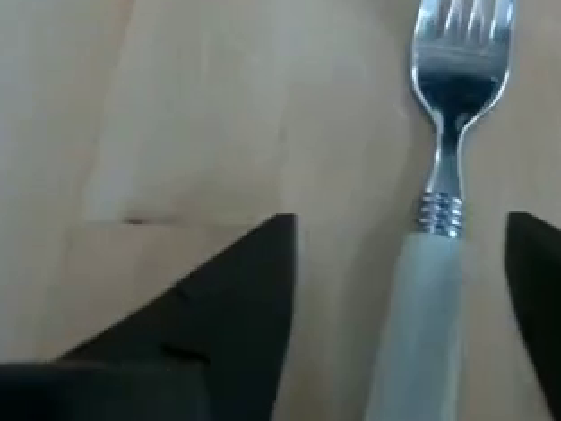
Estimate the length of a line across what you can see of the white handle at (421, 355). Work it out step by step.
Physical size ~ 1.5 cm
Edges: (380, 351), (460, 359)
Apparent size = sqrt((460 - 380)**2 + (359 - 351)**2) = 80 px
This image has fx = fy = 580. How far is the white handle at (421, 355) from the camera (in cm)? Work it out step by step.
Depth = focal length * physical size / apparent size = 580 * 1.5 / 80 = 10.9 cm
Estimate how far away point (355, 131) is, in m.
0.137
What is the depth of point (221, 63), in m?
0.146
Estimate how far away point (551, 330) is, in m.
0.088
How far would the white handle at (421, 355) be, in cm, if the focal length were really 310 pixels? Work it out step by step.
Depth = focal length * physical size / apparent size = 310 * 1.5 / 80 = 5.8 cm
